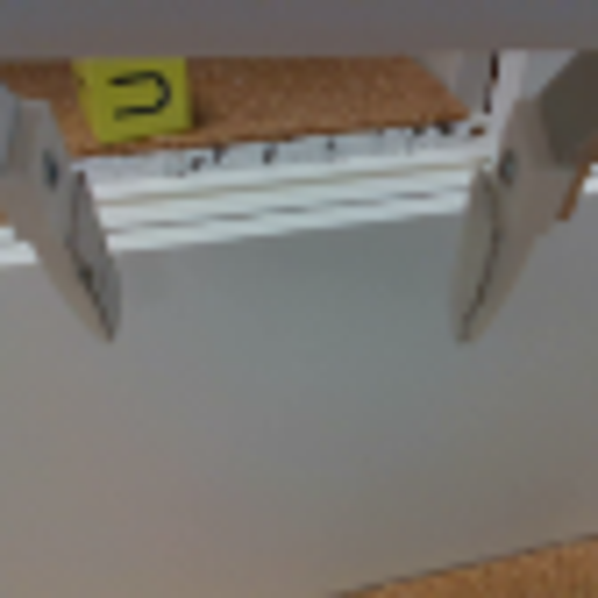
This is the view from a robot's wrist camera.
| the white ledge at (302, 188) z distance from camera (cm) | 25 |
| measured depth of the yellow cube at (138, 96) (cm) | 74 |
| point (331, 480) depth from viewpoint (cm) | 33 |
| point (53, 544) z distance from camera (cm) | 31 |
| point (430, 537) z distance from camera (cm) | 38 |
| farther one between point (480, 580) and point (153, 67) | point (153, 67) |
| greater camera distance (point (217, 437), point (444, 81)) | point (444, 81) |
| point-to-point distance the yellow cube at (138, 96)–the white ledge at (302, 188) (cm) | 54 |
